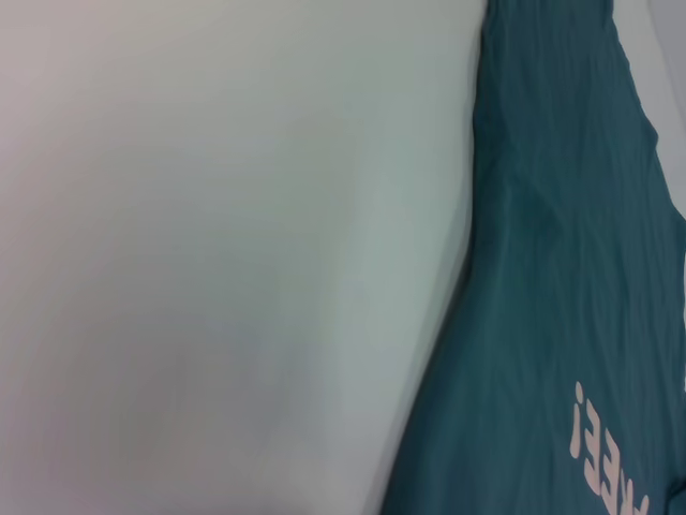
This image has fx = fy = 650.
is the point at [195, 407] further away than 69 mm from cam Yep
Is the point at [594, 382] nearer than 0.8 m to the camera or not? Yep
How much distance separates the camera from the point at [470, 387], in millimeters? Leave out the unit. 266
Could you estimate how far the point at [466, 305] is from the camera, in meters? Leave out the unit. 0.290
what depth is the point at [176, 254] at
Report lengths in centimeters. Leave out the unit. 15.7
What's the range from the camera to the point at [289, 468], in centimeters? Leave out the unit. 17.9
